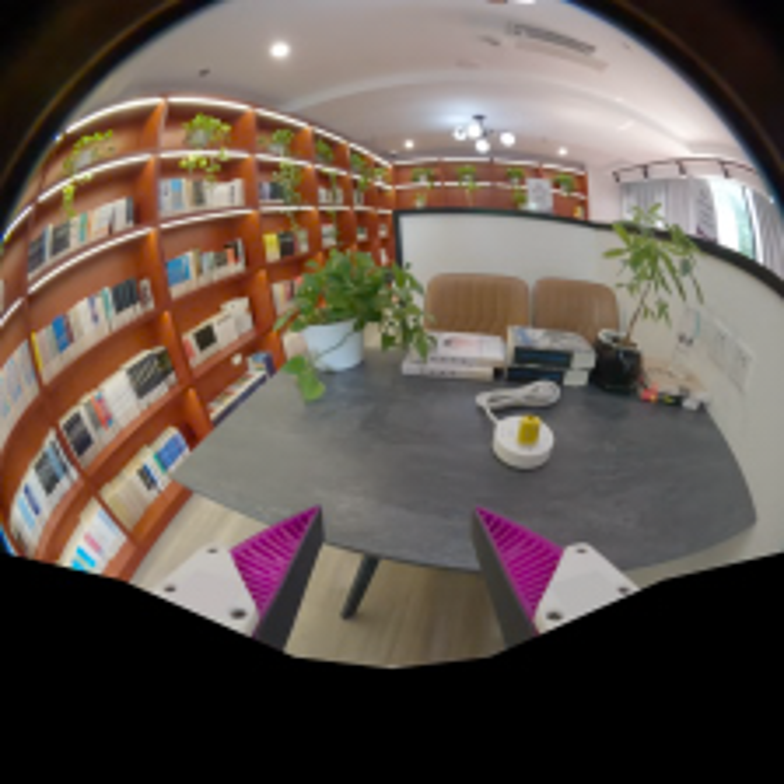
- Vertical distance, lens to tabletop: 0.341m
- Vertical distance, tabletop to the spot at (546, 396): 0.032m
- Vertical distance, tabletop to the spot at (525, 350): 0.077m
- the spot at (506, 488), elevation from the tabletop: 0.000m
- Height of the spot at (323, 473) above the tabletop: 0.000m
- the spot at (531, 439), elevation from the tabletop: 0.045m
